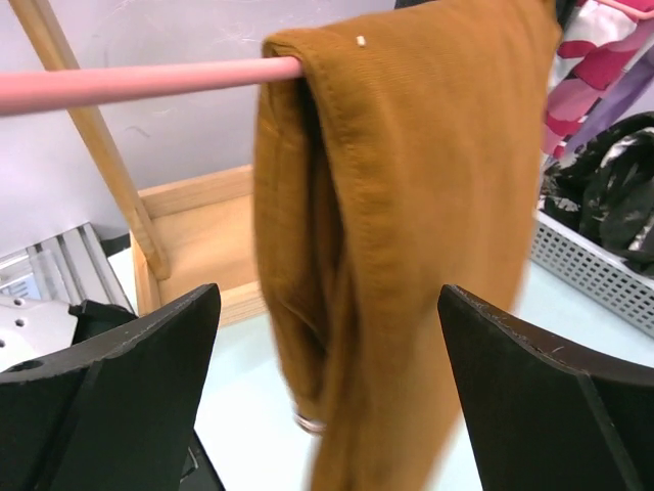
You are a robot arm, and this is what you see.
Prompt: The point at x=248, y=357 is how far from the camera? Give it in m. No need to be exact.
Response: 0.47 m

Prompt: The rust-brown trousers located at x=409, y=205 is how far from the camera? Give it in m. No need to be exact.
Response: 0.12 m

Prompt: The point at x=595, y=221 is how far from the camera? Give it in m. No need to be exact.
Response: 0.47 m

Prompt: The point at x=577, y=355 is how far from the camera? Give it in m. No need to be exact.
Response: 0.08 m

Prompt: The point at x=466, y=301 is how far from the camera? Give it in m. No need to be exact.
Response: 0.12 m

